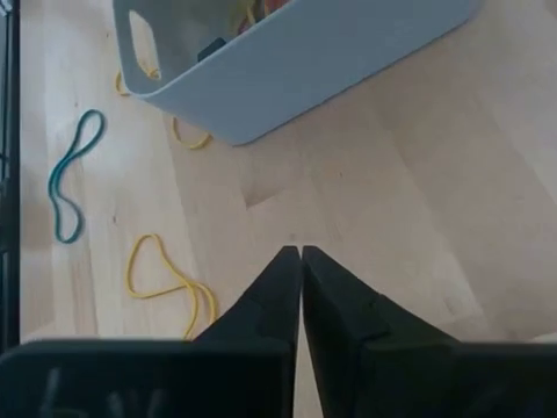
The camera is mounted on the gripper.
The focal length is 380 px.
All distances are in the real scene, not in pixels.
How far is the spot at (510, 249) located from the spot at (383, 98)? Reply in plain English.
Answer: Roughly 103 millimetres.
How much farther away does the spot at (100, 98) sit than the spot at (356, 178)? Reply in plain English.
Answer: I'd say 130 millimetres.
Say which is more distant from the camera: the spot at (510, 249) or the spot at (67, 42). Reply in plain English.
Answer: The spot at (67, 42) is more distant.
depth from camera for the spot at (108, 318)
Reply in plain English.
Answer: Roughly 263 millimetres.
